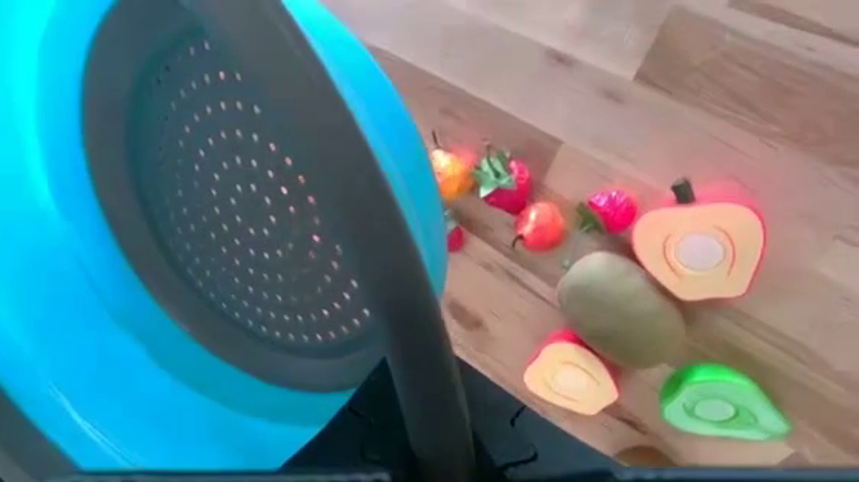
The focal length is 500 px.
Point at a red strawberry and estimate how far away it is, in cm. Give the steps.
Pixel: (501, 174)
Endpoints: (476, 167), (530, 194)
Size in the image = sqrt((530 - 476)^2 + (194 - 167)^2) = 60 px
Physical size ≈ 3.8 cm
Depth = focal length * physical size / size in the image = 500 * 3.8 / 60 = 31.7 cm
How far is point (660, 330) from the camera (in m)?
0.259
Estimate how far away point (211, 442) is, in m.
0.177
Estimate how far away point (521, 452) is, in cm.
6.1
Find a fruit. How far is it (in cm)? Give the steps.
Pixel: (624, 320)
Endpoints: (573, 265), (667, 359)
Size in the image = sqrt((667 - 573)^2 + (359 - 265)^2) = 133 px
Physical size ≈ 7.0 cm
Depth = focal length * physical size / size in the image = 500 * 7.0 / 133 = 26.3 cm
